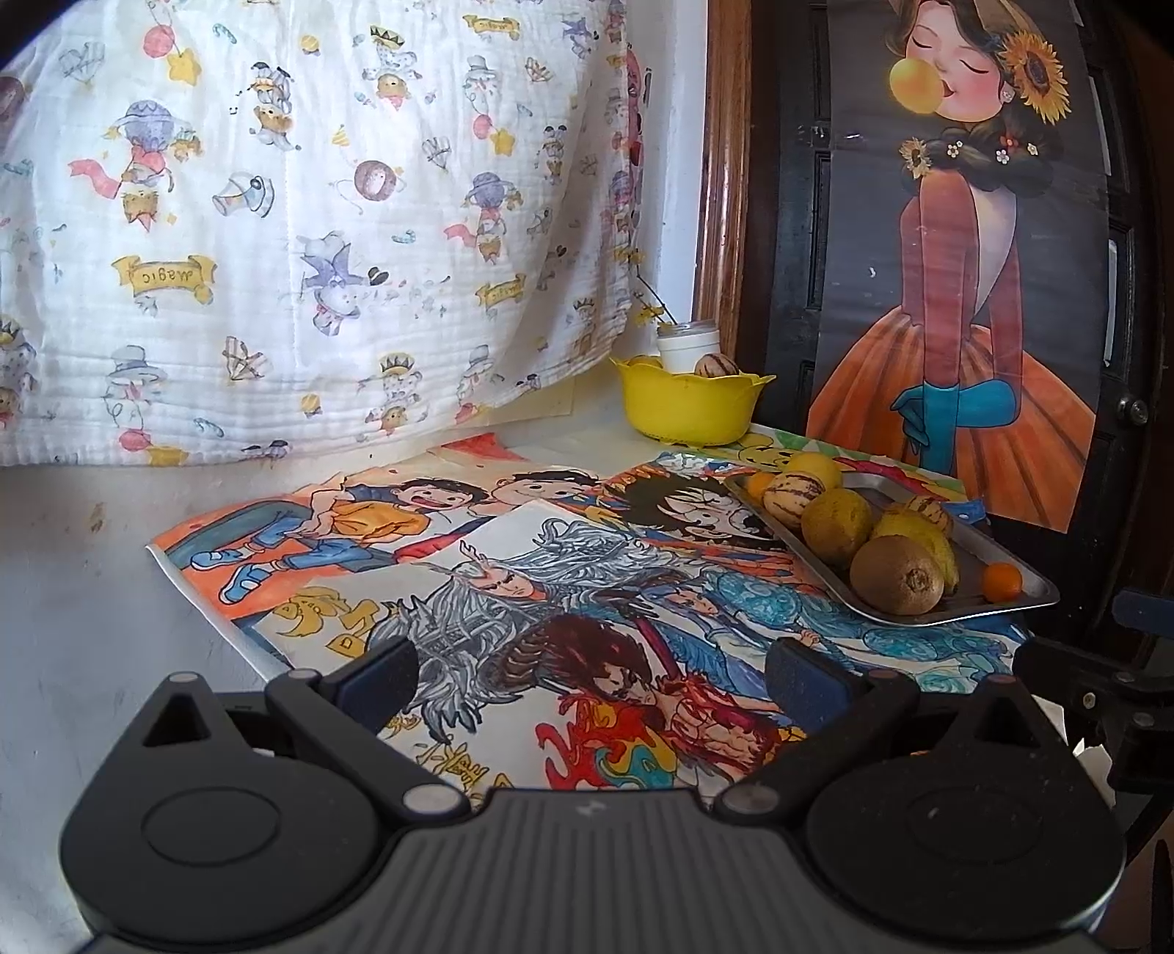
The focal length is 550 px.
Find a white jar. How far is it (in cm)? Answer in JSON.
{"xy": [682, 343], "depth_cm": 65.9}
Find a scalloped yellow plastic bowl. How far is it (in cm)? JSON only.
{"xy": [674, 409], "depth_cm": 66.2}
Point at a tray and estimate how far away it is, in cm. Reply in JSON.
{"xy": [976, 548], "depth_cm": 38.8}
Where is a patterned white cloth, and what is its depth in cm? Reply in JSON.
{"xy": [283, 227], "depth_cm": 28.9}
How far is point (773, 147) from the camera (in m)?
0.846
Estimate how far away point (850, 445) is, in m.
0.967
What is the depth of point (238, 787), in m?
0.053
